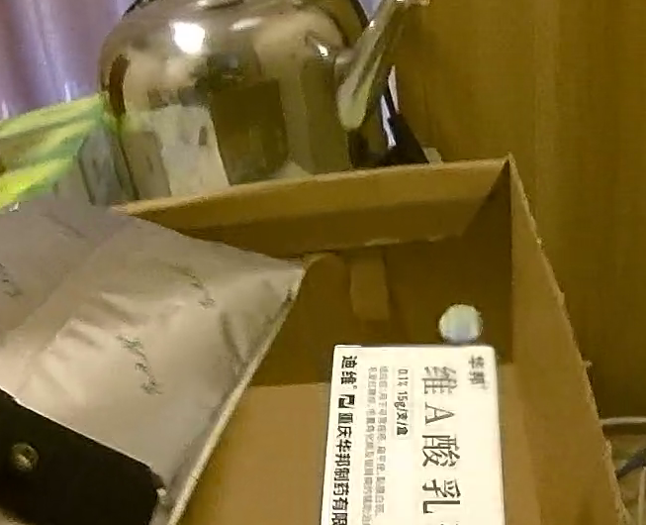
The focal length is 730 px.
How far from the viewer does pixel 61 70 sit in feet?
4.902

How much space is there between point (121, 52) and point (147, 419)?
0.462m

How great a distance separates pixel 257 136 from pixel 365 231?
0.207 metres

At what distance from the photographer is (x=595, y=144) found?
0.694 meters

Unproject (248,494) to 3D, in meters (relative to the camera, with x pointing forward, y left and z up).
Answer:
(0.366, 0.039, -0.117)

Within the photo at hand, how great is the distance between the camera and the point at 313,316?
403mm

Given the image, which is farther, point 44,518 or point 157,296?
point 157,296

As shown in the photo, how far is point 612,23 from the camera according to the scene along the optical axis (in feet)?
2.066

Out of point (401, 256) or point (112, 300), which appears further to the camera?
point (401, 256)

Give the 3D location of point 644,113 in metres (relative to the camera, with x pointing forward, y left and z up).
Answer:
(0.674, -0.308, 0.158)

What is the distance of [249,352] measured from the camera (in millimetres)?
195

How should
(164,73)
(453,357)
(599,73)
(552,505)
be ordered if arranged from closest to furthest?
(453,357) < (552,505) < (164,73) < (599,73)

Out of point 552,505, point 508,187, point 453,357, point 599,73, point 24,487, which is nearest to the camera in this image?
point 24,487

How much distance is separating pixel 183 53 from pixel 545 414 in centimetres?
38.1

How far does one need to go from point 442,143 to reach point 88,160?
326 millimetres

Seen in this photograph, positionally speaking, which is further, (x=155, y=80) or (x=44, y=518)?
(x=155, y=80)

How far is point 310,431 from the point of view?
1.303 ft

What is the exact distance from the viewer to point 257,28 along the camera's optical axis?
521 mm

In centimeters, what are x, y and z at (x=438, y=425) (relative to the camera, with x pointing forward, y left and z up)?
(14.6, -2.3, -3.3)

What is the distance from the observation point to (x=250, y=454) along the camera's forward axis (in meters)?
0.390

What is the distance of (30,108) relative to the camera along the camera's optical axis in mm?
1540

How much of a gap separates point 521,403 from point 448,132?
0.372 metres

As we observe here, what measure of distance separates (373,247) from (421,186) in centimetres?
4.1
